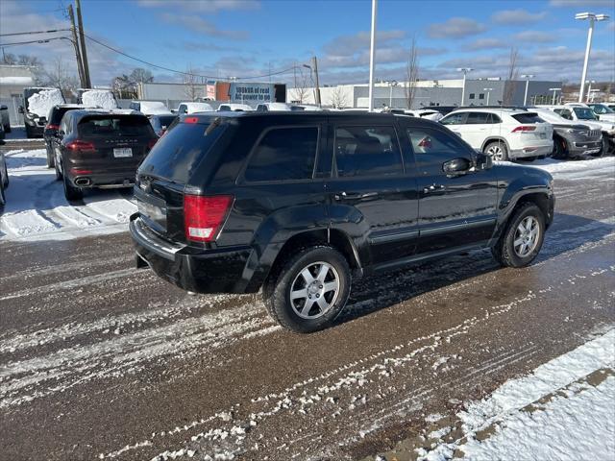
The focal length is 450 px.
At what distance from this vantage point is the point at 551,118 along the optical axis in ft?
55.5

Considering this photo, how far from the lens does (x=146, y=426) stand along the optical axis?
273cm

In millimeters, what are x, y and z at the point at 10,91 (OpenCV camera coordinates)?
(-27489, -12834, 41250)

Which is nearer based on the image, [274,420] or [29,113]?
[274,420]

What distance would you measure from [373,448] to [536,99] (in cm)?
8853

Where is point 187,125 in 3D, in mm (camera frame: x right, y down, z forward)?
(-1055, -928, 3936)

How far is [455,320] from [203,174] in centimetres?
261

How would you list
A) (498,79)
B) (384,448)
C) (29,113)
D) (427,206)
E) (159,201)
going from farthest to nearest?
(498,79), (29,113), (427,206), (159,201), (384,448)

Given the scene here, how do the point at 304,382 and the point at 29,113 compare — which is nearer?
the point at 304,382

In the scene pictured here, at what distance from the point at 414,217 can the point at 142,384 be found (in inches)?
109

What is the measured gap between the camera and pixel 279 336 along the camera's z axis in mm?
3838

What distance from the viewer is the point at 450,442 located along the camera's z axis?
8.51ft

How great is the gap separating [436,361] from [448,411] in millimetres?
612

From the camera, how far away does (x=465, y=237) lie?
4836 millimetres

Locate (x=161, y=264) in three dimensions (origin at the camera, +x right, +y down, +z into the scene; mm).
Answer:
(-1167, 273, 3576)

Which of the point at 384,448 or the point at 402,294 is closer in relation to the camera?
the point at 384,448

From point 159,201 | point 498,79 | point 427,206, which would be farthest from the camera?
point 498,79

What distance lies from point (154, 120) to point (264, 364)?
14.6 metres

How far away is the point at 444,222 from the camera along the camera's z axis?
4.59 metres

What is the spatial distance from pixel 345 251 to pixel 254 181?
110cm

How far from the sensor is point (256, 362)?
3.44 meters

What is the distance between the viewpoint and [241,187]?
11.1ft

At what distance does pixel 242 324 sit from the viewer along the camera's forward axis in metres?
4.04
